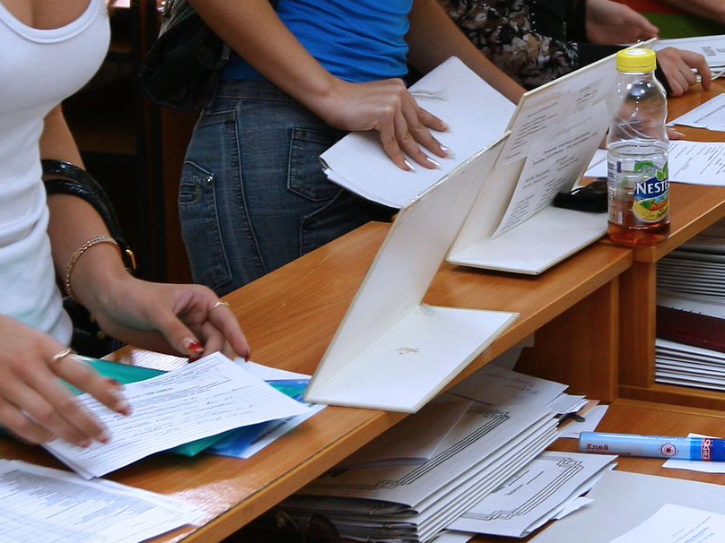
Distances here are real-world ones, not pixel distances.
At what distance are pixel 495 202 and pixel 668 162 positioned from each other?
313mm

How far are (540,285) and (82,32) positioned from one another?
1.95 ft

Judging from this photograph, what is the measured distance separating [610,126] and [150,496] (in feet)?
3.32

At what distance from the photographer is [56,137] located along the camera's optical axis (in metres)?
1.63

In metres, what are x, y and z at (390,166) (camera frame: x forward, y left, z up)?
(1.98, -0.03, 0.13)

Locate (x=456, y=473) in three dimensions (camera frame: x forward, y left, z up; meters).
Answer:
(1.65, -0.09, -0.20)

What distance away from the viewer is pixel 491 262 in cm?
179

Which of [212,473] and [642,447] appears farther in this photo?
[642,447]

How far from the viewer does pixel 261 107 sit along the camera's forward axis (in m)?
2.01

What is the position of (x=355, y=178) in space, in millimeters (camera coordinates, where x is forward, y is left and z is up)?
(1931, 7, 107)

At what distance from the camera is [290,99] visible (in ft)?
6.59

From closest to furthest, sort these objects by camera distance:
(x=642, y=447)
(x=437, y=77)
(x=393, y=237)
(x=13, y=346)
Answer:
1. (x=13, y=346)
2. (x=393, y=237)
3. (x=642, y=447)
4. (x=437, y=77)

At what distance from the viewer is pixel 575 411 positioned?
6.11ft

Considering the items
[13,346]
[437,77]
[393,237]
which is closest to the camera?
[13,346]

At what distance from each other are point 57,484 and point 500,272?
0.66 meters

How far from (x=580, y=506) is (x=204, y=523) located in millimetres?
561

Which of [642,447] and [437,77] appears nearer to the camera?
[642,447]

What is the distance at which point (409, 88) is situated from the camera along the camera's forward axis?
6.99ft

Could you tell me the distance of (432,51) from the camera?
2.30 meters

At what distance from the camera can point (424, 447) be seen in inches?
66.2

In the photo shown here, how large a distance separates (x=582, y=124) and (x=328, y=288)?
0.39 meters

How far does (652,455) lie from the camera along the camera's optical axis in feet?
5.81
